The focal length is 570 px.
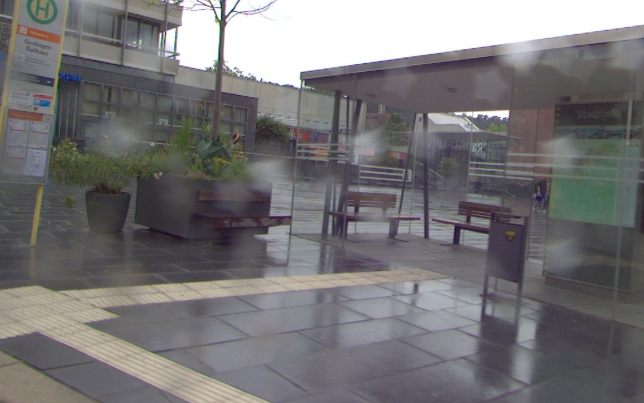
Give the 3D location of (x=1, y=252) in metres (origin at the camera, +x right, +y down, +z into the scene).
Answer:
(-3.64, 0.56, 7.18)

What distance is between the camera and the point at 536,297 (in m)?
6.37

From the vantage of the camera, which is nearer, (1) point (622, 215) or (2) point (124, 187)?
(1) point (622, 215)

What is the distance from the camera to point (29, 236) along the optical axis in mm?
8229

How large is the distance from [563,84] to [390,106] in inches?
142

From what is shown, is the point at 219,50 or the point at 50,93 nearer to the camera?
the point at 50,93

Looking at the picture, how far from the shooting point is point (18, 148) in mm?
7167

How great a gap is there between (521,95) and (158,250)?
5.76 meters

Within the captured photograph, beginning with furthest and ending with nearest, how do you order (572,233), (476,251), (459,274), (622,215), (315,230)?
(315,230) → (476,251) → (459,274) → (572,233) → (622,215)

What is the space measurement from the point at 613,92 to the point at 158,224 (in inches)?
266

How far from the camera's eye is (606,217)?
6746mm

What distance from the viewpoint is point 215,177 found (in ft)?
29.6

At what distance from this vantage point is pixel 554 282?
729 cm

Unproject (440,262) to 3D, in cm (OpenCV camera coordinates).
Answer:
(182, 89, 857)

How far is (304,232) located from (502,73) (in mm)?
4617

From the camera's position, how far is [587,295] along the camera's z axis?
22.5ft

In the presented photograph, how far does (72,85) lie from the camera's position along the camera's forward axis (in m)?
33.2

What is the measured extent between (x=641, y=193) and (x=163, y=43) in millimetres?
41197

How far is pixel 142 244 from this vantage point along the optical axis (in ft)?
29.4

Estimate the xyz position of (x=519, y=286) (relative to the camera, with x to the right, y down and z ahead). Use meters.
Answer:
(2.46, 1.03, 6.89)

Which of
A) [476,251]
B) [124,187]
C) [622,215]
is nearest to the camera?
[622,215]

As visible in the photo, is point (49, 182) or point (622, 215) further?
point (49, 182)

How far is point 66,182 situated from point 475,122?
23.2 ft
